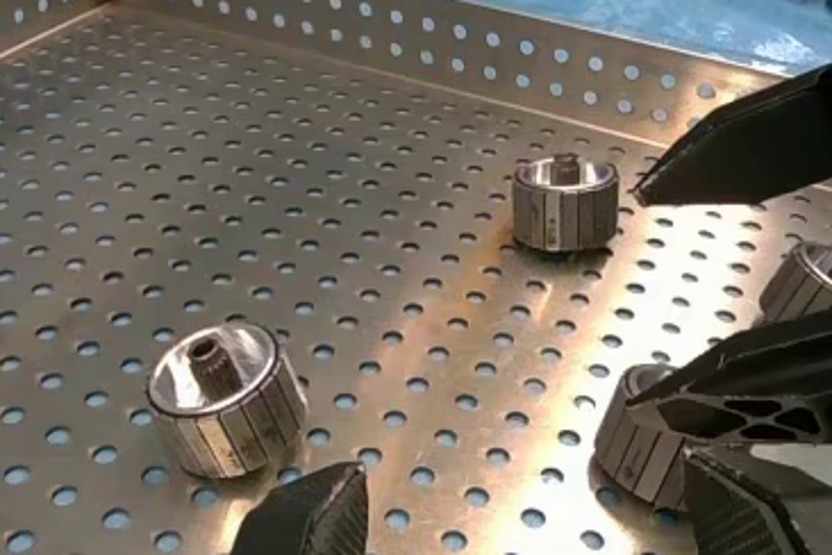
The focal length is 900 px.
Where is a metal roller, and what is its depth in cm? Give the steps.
Position in the image: (226, 396)
Edge pixels: (194, 333), (261, 467)
Span in the image = √((261 - 194)² + (467 - 333)²) = 150 px
Real span ≈ 3.8 cm
Distance = focal length · real span / span in the image = 900 · 3.8 / 150 = 22.8 cm
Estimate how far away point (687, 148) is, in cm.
24.2
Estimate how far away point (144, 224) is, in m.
0.300
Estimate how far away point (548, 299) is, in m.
0.284
